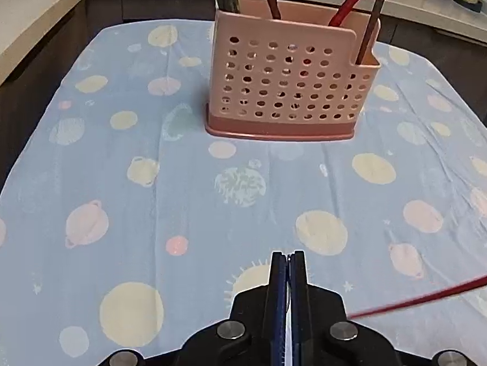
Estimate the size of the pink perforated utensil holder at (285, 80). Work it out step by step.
Real size ≈ 15.8 cm
Edge pixels: (288, 140), (301, 3)
Size in pixels = √((301 − 288)² + (140 − 3)²) = 138 px
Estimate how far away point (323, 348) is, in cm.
7.7
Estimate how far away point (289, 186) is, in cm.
35.3
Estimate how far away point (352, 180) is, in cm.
37.8
